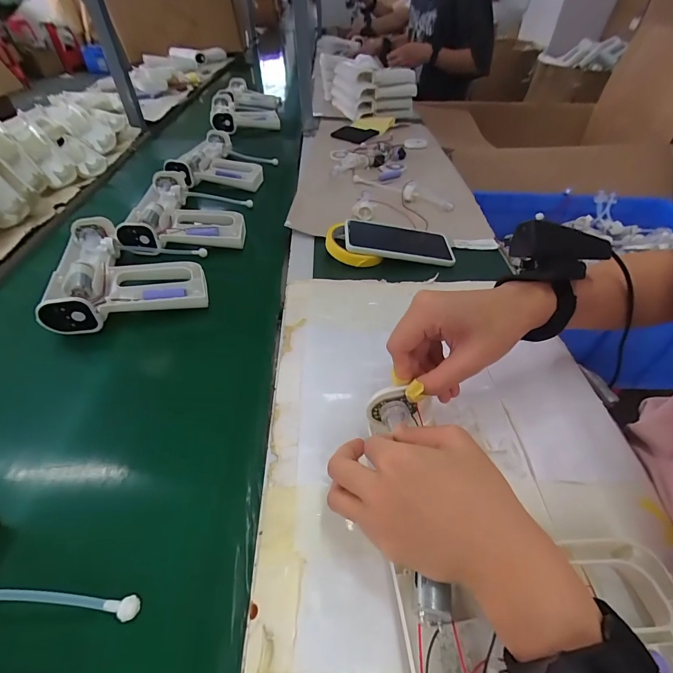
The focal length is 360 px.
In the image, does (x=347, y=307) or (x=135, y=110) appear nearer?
(x=347, y=307)

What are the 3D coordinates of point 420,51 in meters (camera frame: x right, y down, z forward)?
(0.330, -1.100, 1.366)

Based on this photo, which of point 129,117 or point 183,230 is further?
point 129,117

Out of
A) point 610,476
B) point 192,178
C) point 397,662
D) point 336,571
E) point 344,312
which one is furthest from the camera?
point 192,178

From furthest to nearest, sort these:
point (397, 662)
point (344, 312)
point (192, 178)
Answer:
point (192, 178) → point (344, 312) → point (397, 662)

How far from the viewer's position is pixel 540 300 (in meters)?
0.269

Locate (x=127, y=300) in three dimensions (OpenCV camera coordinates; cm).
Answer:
(-26.7, -4.6, 46.9)

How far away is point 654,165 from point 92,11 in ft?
5.396

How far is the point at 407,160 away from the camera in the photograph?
2.712 feet

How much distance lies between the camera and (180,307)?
0.476m

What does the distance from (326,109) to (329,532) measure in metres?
1.335

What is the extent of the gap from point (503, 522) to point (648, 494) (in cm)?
21.2

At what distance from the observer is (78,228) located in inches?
22.42

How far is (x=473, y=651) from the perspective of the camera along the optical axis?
22.3 centimetres

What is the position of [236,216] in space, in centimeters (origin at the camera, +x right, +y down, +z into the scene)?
(-17.1, -20.9, 62.8)

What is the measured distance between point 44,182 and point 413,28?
1.281 m

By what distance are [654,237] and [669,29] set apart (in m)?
0.715

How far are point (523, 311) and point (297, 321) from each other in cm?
26.2

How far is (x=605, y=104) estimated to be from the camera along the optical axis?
1066 millimetres

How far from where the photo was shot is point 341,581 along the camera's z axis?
25.3 cm

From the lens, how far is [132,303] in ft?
1.514

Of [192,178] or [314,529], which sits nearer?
[314,529]

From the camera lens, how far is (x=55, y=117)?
3.184 ft
